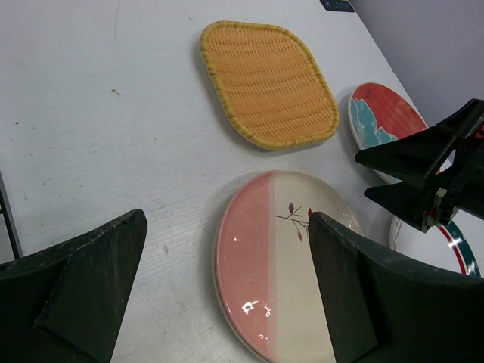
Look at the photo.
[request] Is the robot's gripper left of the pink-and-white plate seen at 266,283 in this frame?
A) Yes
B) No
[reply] A) Yes
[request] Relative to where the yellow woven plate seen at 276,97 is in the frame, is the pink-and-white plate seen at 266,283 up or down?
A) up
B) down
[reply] B) down
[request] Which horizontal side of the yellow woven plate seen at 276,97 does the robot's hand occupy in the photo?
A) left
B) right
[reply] A) left
